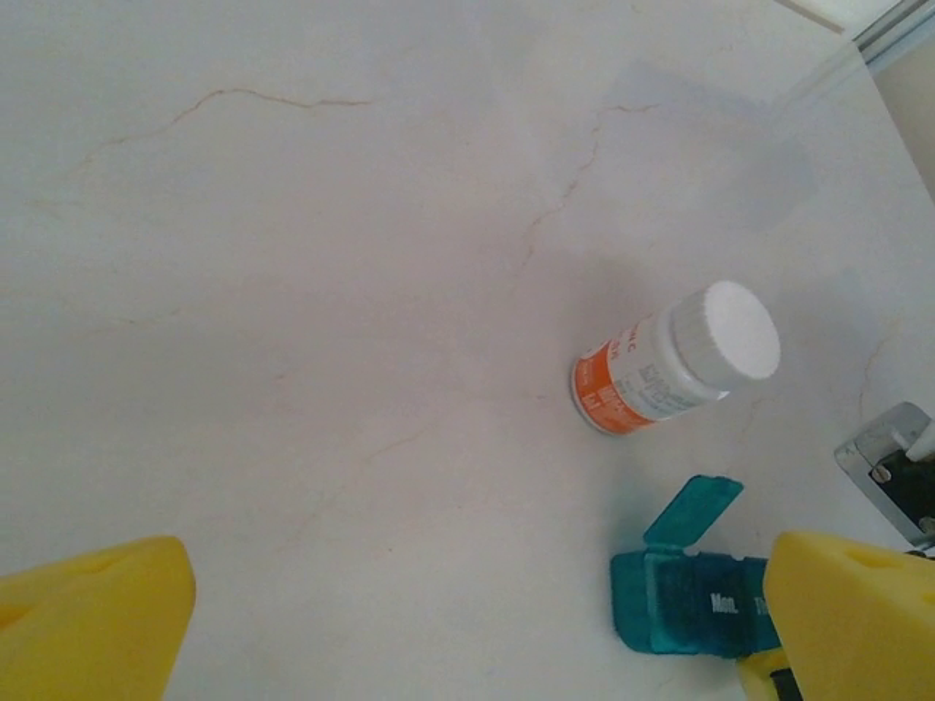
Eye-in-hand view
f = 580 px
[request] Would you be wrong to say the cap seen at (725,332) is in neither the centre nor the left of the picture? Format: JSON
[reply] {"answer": "no"}
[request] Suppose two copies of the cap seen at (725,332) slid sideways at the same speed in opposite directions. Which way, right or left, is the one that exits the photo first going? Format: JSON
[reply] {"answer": "right"}
